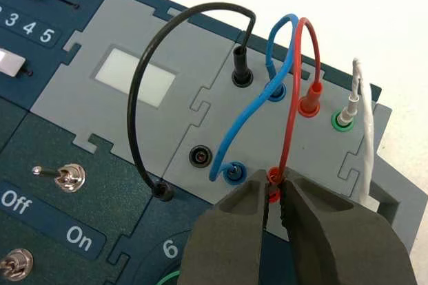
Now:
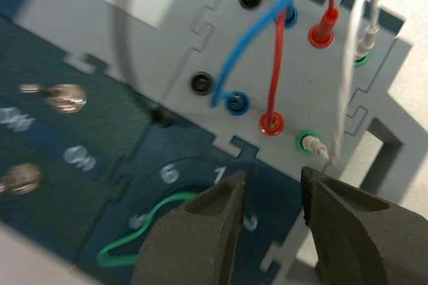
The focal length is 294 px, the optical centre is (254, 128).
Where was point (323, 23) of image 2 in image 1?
[310, 95]
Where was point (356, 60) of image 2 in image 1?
[343, 126]
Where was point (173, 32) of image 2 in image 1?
[173, 110]
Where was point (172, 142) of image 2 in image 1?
[173, 216]
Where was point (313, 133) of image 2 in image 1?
hidden
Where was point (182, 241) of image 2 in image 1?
on the gripper
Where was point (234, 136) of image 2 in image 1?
hidden
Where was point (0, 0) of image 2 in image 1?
[15, 91]
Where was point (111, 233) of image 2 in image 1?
out of view
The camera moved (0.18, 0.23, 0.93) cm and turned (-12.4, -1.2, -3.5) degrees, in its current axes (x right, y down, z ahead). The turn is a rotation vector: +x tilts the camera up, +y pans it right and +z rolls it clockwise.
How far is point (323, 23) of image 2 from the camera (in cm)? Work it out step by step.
Match in image 1: (310, 95)
Lens distortion: small
Corrected for the turn = (310, 95) rotated by (12.4, 1.2, 3.5) degrees = (323, 32)
Shift in y = 32 − 23 = 9 px, too small to triangulate
Depth by eye ≈ 15.4 cm
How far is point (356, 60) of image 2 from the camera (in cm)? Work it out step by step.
Match in image 1: (343, 126)
Lens distortion: small
Corrected for the turn = (343, 126) rotated by (12.4, 1.2, 3.5) degrees = (354, 67)
Shift in y = 67 − 60 = 7 px, too small to triangulate
Depth by eye ≈ 16.8 cm
